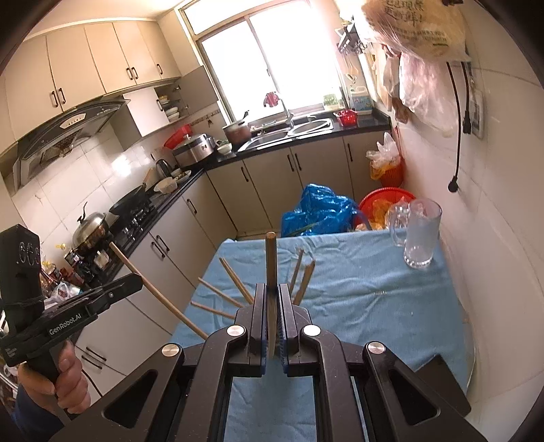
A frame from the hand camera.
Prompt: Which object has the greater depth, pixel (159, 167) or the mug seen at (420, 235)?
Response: pixel (159, 167)

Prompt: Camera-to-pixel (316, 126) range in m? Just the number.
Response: 1.38

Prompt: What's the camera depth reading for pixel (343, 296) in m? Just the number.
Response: 0.44

